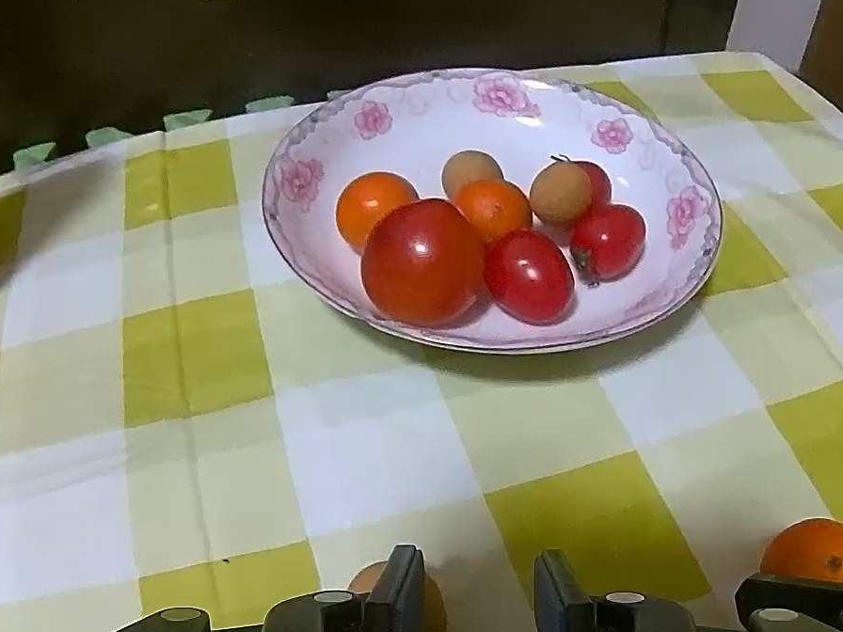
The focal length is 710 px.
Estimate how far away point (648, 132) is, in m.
0.292
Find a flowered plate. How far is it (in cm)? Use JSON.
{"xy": [409, 122], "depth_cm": 30.6}
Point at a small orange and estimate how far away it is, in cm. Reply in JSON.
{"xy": [822, 551], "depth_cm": 16.1}
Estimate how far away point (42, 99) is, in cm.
29.1
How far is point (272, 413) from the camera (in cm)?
22.6
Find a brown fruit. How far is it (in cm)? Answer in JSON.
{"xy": [561, 195], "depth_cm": 24.8}
